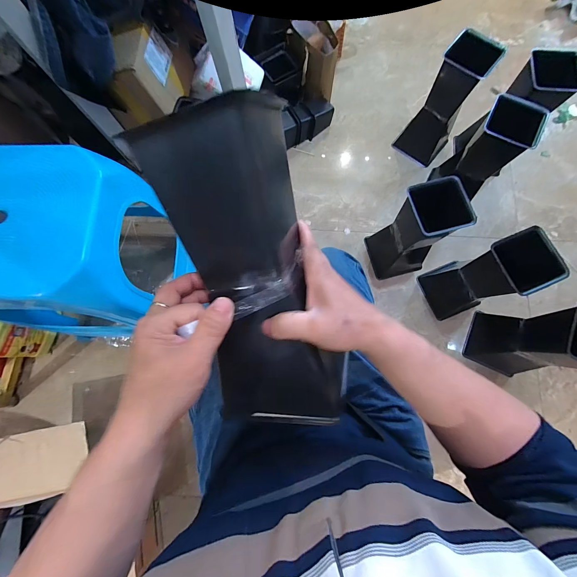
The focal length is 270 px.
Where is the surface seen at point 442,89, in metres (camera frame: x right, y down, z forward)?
(0.416, -0.537, 0.729)

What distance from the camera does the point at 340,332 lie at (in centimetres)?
24.5

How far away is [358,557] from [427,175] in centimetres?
102.5

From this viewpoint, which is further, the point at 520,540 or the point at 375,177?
the point at 375,177

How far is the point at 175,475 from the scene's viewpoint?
2.448ft

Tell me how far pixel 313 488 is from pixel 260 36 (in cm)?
123.2

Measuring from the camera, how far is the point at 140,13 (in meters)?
0.68

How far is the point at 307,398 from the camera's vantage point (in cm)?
28.1

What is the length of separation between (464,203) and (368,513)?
598 millimetres

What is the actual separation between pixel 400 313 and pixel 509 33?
3.794 feet

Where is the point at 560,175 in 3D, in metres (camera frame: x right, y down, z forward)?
(0.912, -0.378, 0.905)

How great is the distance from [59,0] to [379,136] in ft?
2.90

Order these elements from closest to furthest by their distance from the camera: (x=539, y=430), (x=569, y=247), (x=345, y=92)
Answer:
(x=539, y=430)
(x=569, y=247)
(x=345, y=92)

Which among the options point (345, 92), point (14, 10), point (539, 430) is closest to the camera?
point (539, 430)

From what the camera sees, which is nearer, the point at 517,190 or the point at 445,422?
the point at 445,422

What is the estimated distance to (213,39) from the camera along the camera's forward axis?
1.945 feet

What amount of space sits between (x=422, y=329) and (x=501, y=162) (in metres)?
0.47

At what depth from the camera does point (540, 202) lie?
0.87 metres

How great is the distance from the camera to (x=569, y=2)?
100.4cm

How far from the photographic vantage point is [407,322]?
0.80 meters

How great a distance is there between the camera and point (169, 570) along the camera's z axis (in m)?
0.20

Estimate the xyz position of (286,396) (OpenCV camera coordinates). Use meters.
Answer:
(-0.002, 0.115, 0.287)

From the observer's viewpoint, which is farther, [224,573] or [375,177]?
[375,177]
